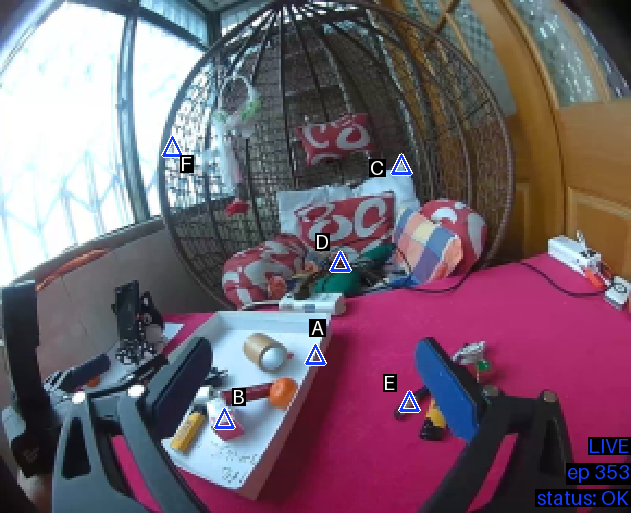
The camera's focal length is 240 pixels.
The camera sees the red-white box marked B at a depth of 8.9 inches.
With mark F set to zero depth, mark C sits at 12.0 inches.
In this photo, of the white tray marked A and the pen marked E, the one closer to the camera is the pen.
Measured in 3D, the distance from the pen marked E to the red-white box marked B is 8.2 inches.
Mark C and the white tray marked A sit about 34.1 inches from each other.
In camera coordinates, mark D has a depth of 33.1 inches.
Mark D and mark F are 26.6 inches apart.
